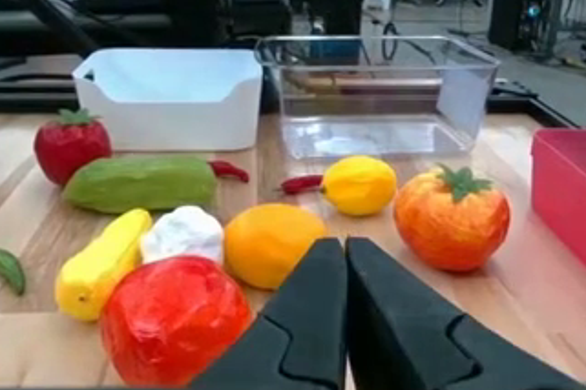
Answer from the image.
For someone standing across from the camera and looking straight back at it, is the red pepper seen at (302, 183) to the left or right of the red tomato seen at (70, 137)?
left
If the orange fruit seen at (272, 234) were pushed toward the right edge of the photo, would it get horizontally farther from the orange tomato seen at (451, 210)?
no
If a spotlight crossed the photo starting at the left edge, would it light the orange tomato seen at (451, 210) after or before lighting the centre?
after
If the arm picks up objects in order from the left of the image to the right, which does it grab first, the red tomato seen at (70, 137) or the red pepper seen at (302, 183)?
the red tomato
